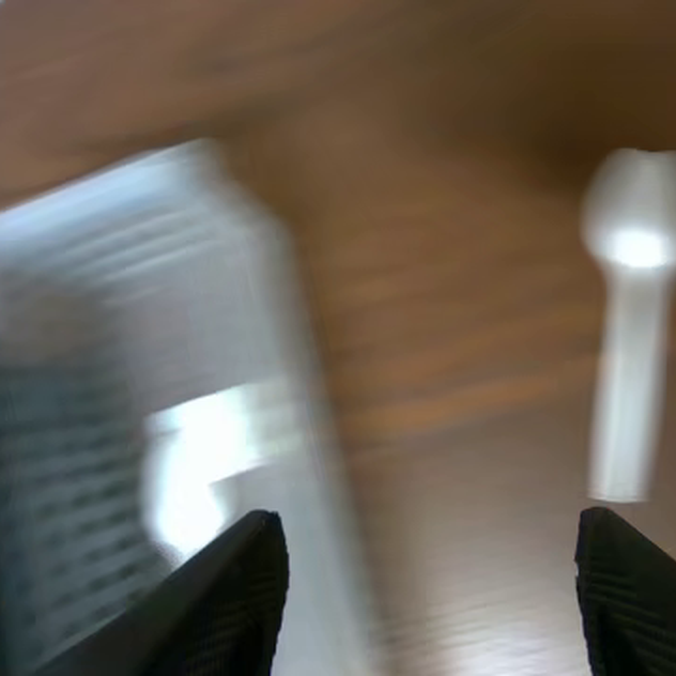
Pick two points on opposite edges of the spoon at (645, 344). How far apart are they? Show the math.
Physical span ≈ 16.4 cm
Edge pixels: (645, 153), (645, 498)
Span in the image = 498 - 153 = 345 px
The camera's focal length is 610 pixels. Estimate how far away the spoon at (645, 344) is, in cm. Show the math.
Depth = focal length * physical span / span in the image = 610 * 16.4 / 345 = 29.0 cm
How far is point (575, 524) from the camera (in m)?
0.287
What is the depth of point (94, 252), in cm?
34.7
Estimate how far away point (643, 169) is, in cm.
29.3
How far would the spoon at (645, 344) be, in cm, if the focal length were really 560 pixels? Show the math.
Depth = focal length * physical span / span in the image = 560 * 16.4 / 345 = 26.6 cm
